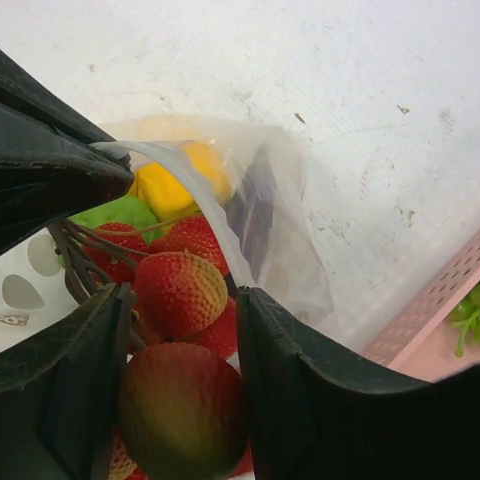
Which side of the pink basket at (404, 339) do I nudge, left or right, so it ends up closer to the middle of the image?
Right.
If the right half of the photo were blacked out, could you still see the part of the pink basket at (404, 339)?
No.
